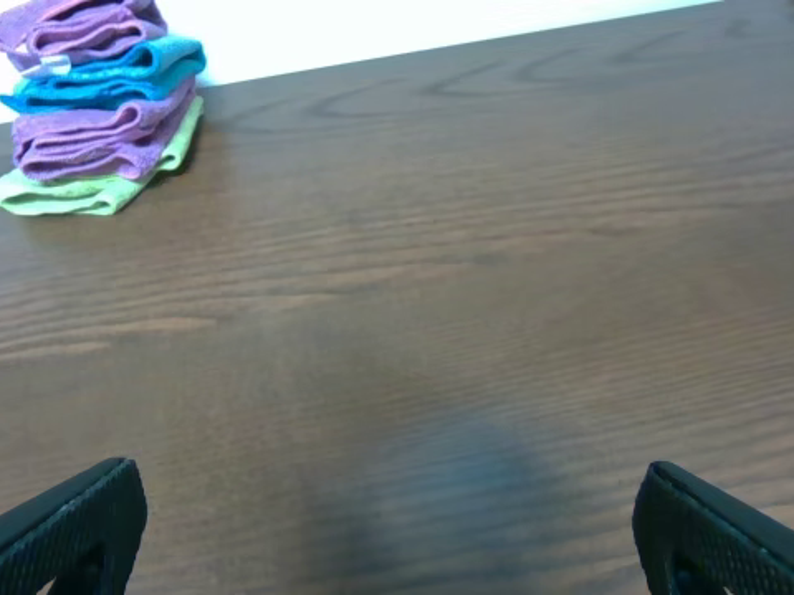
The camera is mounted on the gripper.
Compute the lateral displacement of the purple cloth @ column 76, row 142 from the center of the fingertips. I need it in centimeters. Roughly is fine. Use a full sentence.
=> Taken left-right from the claw, the purple cloth @ column 76, row 142 is located 23 centimeters left.
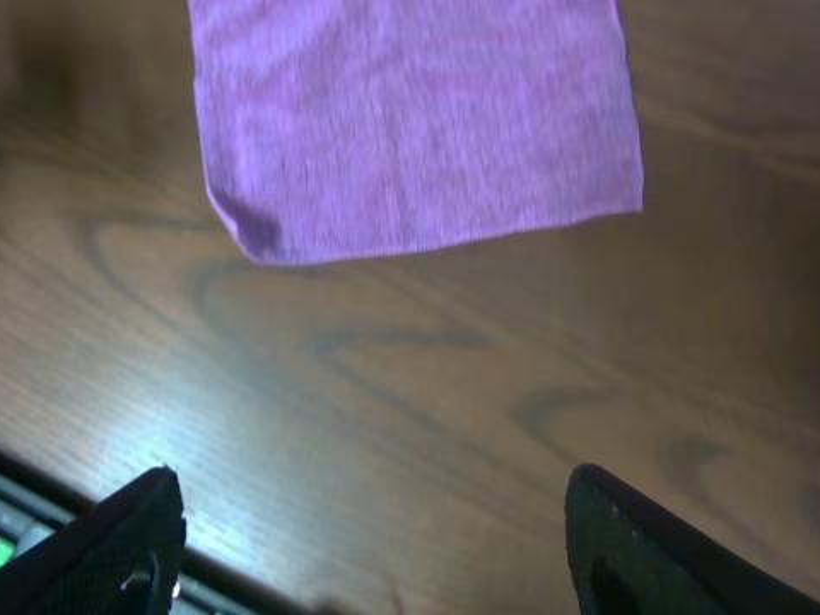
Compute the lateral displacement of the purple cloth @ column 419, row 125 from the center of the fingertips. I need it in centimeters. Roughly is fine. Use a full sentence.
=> Taken left-right from the claw, the purple cloth @ column 419, row 125 is located 3 centimeters right.
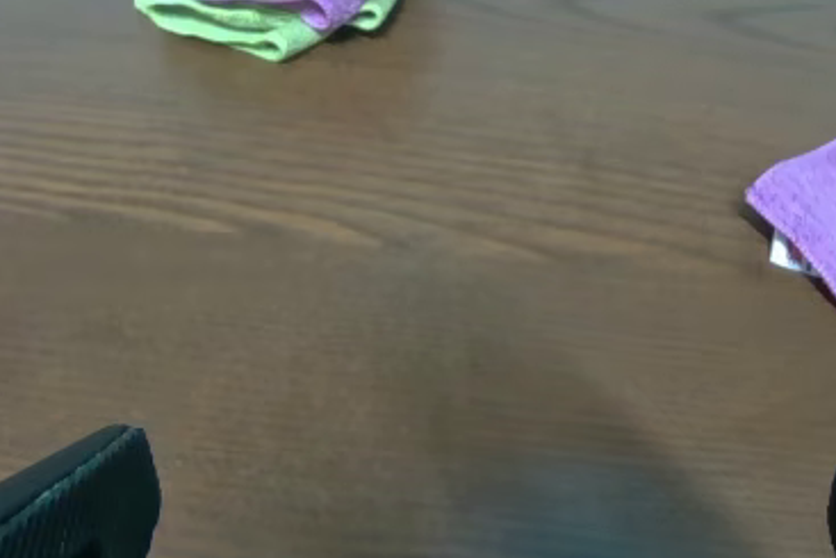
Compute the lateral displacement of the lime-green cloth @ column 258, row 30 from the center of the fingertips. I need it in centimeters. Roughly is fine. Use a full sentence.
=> Taken left-right from the claw, the lime-green cloth @ column 258, row 30 is located 13 centimeters left.
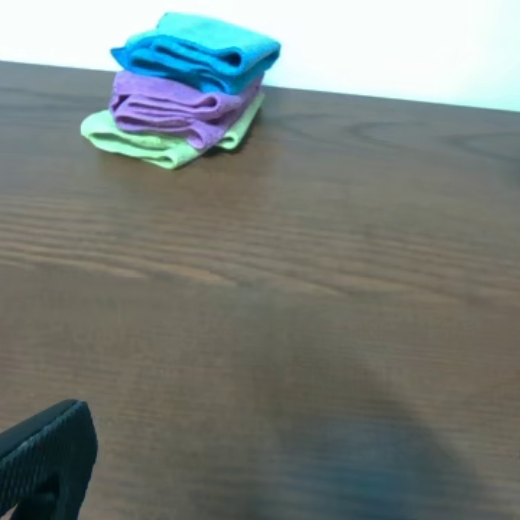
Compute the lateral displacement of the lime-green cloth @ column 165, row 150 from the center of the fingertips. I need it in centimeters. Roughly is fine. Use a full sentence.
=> Taken left-right from the claw, the lime-green cloth @ column 165, row 150 is located 13 centimeters left.
